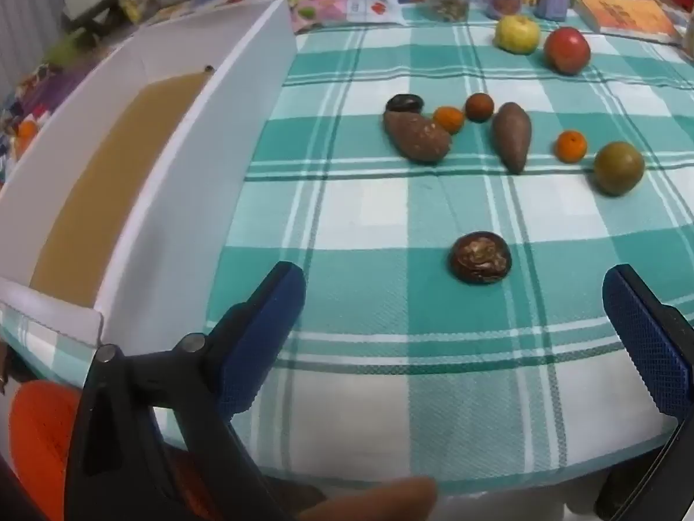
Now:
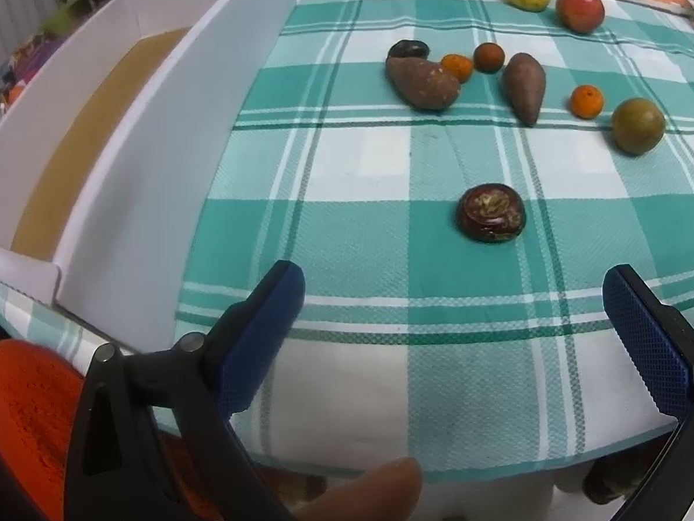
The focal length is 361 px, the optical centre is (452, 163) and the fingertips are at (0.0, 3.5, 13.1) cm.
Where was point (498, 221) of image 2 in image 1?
[485, 265]
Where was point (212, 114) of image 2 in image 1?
[225, 166]
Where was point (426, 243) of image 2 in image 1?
[423, 286]
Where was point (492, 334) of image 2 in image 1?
[482, 364]
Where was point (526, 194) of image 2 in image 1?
[513, 238]
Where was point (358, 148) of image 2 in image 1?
[360, 199]
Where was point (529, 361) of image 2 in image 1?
[514, 387]
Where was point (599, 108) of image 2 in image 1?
[583, 152]
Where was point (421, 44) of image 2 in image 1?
[415, 98]
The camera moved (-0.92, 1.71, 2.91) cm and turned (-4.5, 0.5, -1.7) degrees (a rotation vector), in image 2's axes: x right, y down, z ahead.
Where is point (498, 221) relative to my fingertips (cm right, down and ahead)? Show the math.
Match in image 1: (485, 265)
Lens distortion: small
With the camera's turn undone = (485, 265) rotated by (4.5, -0.5, 1.7) degrees = (479, 236)
Disparity in x = 479 - 498 = -19 px
Pixels from centre = 479 - 452 = 27 px
Depth = (focal length × move right - pixels from centre × move ahead) / disparity = (361 × (-0.92) - 27 × 2.91) / (-19) = (-332.12 - 78.57) / (-19) = -410.69 / (-19) = 21.6 cm
Right of the camera = (x - centre x) × depth / focal length = (498 - 452) × 21.6 / 361 = 2.8 cm
Down from the camera = (y - centre y) × depth / focal length = (221 - 163) × 21.6 / 361 = 3.5 cm
Offset = (right, down, depth) - fingertips = (2.8, 3.5, 21.6) - (0.0, 3.5, 13.1) = (2.8, 0.0, 8.5) cm
Between the fingers? no
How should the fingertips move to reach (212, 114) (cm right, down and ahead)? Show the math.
Match in image 1: (225, 166)
Lens distortion: too large to triangulate
Depth ≈ 24.6 cm
Right of the camera ≈ -19.6 cm
Down from the camera ≈ -3.9 cm
Offset = (right, down, depth) - fingertips = (-19.6, -3.9, 24.6) - (0.0, 3.5, 13.1) = (-19.6, -7.4, 11.5) cm
Between the fingers? no
